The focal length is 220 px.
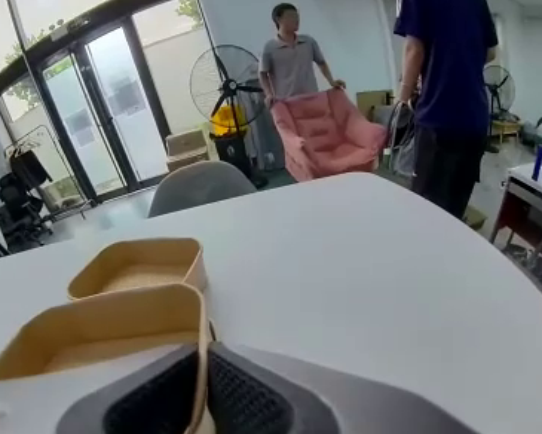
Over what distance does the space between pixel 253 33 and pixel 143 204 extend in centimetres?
262.1

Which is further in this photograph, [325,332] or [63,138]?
[63,138]

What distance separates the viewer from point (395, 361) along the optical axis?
6.62 inches

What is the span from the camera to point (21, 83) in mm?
1741

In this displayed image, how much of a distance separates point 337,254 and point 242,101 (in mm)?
2640

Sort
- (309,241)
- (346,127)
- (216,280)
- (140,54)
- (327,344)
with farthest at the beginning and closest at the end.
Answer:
(140,54) → (346,127) → (309,241) → (216,280) → (327,344)

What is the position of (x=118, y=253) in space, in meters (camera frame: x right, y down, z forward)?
(-0.210, 0.050, 0.260)

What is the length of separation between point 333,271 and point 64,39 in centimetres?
401.4

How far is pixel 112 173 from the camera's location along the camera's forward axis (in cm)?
288.0

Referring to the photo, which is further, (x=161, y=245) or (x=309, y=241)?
(x=309, y=241)

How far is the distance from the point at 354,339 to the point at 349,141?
1746 millimetres

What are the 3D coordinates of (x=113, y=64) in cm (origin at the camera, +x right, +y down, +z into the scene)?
(-196.7, -216.4, 223.5)

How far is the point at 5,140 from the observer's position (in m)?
1.83

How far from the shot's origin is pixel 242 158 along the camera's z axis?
8.783 feet

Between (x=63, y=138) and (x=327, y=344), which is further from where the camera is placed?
(x=63, y=138)

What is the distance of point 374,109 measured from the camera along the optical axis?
10.121ft

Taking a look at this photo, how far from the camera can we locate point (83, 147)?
256.1cm

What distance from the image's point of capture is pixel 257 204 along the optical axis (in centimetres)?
40.8

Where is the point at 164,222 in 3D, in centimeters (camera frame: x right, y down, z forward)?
(-20.4, 0.9, 39.9)

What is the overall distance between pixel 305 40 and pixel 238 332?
2.16 m

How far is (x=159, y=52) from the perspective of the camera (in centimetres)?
237.8

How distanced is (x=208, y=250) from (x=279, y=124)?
5.165 ft

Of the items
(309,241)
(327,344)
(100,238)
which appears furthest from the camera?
(100,238)
